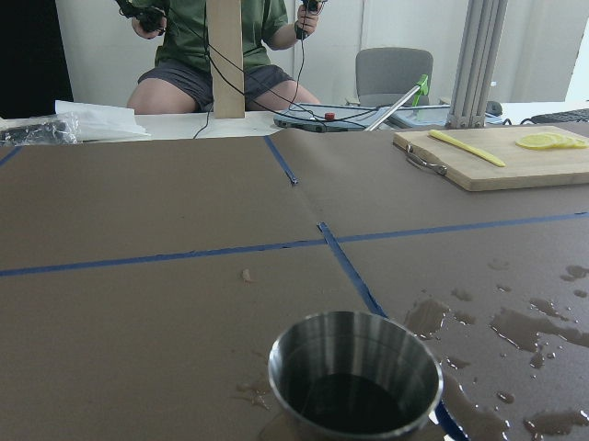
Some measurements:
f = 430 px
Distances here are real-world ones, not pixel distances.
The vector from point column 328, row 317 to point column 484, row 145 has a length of 62.9 cm.
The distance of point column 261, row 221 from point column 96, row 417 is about 26.1 cm.
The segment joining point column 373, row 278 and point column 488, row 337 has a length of 10.1 cm.
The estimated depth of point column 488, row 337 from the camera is 30.2 cm.
